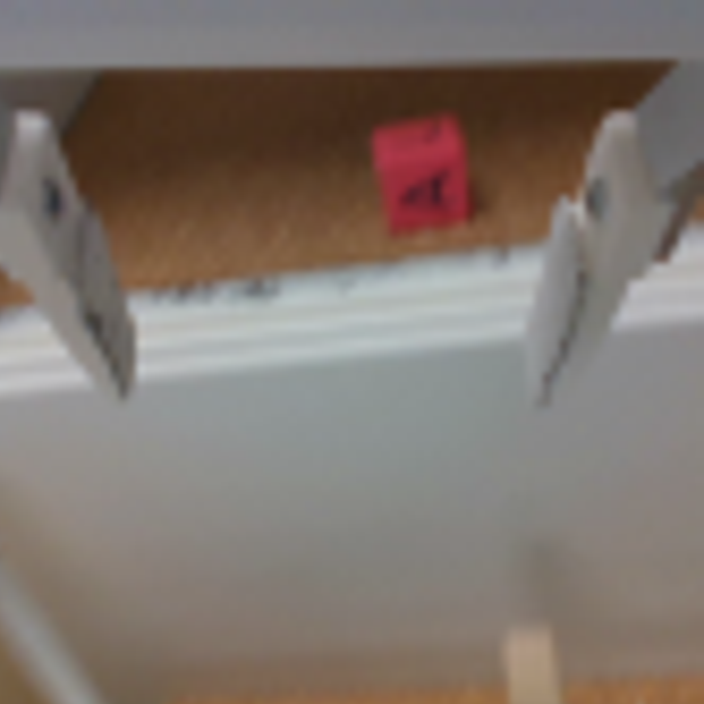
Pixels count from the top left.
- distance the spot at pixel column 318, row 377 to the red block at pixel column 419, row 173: 0.157 m.
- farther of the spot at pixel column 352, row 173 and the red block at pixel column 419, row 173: The spot at pixel column 352, row 173.
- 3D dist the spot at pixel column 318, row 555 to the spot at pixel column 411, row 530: 0.043 m.
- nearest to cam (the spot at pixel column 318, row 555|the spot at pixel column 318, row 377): The spot at pixel column 318, row 377.
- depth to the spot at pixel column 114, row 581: 0.395 m.
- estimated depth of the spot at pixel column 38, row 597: 0.399 m.
